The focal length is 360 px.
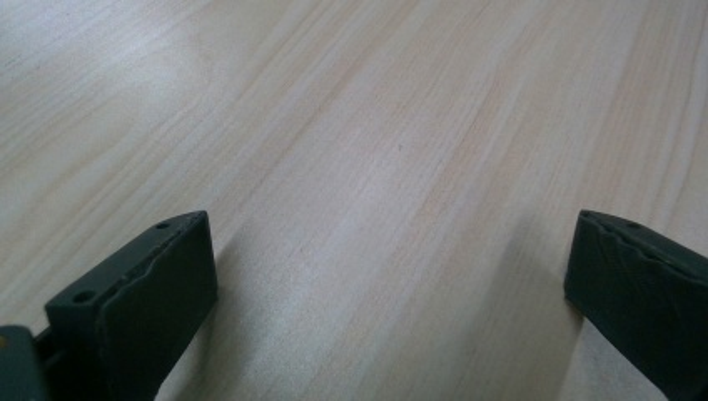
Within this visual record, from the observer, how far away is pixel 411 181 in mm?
114

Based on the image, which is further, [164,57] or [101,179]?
[164,57]

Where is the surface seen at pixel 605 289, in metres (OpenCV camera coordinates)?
(0.050, 0.018, 0.072)

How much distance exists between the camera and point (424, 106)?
12.7 cm

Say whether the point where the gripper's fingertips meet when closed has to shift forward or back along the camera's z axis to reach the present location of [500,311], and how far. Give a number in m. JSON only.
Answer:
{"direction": "back", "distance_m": 0.017}

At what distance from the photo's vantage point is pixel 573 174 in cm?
11.5

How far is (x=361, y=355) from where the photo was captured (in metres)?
0.091

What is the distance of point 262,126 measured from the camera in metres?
0.123

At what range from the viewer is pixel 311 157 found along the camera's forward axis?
0.385ft

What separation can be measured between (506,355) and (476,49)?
10.9 centimetres

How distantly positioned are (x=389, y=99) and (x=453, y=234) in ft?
0.175

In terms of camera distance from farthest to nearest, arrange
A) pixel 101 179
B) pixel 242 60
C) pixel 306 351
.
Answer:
pixel 242 60
pixel 101 179
pixel 306 351

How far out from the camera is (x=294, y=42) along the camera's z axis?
0.140 metres

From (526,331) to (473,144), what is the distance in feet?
0.194

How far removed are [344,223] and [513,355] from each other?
0.056m

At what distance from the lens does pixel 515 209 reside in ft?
0.358

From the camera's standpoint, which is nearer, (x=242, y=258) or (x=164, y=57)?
(x=242, y=258)

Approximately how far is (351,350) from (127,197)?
81mm

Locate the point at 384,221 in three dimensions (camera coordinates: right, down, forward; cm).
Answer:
(0.9, 0.6, 10.8)

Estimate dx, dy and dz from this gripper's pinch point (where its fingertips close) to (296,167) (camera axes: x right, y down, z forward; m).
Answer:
(-0.028, -0.018, 0.002)

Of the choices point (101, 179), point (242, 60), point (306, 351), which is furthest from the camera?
point (242, 60)

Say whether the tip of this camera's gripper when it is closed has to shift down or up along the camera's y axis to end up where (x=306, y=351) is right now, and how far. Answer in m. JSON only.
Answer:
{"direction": "down", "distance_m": 0.031}

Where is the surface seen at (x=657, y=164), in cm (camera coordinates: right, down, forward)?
(9.8, -1.2, 11.6)

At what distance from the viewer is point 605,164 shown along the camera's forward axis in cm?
11.6

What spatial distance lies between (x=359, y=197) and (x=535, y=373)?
65 mm

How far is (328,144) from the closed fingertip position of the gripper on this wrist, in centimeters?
3.2

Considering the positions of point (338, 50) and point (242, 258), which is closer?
point (242, 258)
